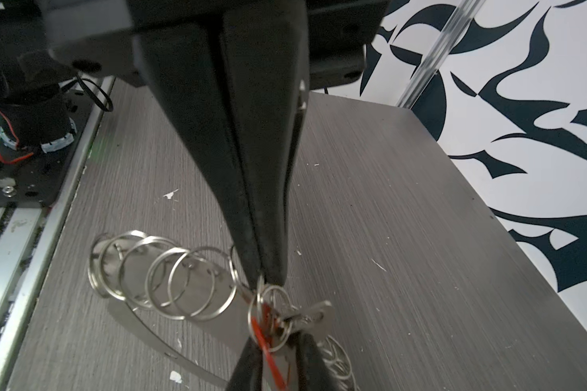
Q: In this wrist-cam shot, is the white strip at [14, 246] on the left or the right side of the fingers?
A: left
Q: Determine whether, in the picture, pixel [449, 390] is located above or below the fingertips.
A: below
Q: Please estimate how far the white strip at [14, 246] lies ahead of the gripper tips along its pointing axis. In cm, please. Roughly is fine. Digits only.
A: 15
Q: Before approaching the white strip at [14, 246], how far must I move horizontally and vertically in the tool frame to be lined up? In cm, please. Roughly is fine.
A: left by 25, then down by 7
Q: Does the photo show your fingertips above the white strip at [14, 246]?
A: no
